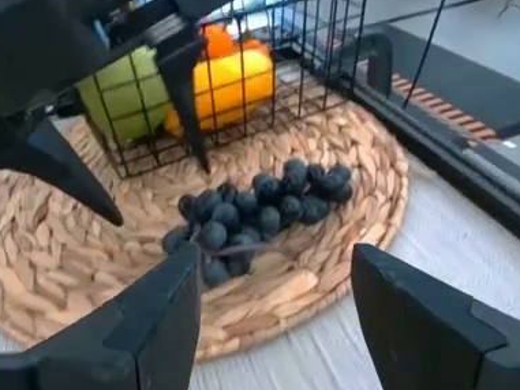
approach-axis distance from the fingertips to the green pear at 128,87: 25 cm
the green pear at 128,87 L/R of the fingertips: Left
